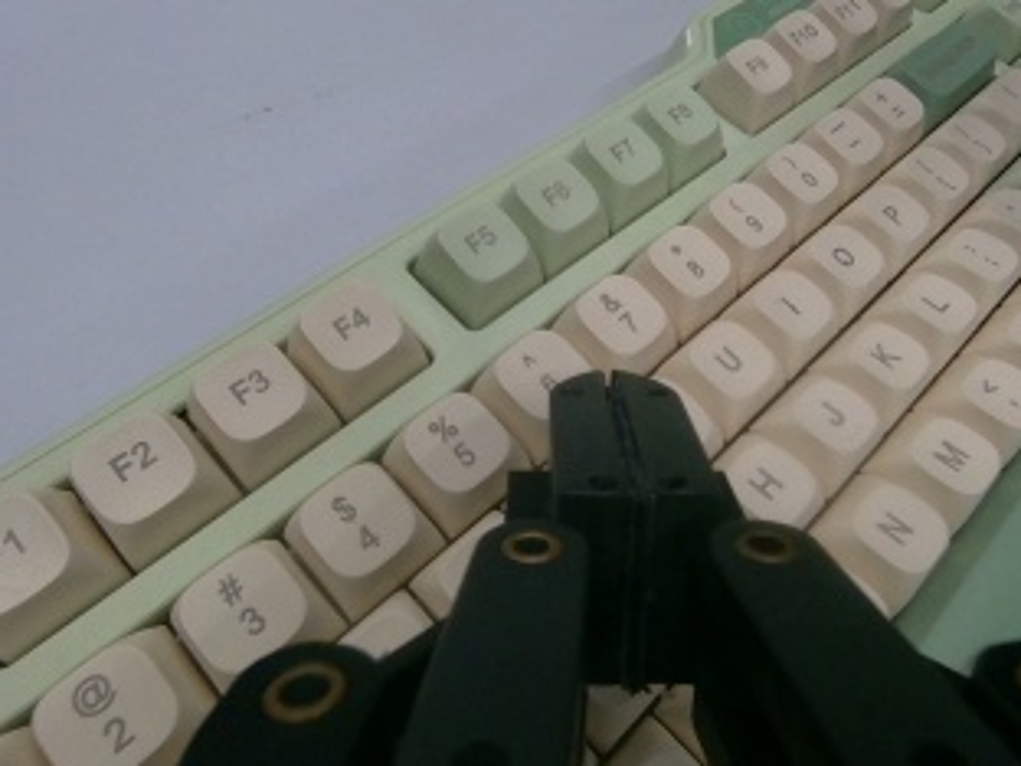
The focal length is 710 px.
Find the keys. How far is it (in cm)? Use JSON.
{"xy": [757, 476], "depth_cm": 11.6}
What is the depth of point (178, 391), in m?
0.112
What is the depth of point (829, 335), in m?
0.136
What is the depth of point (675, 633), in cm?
7.6
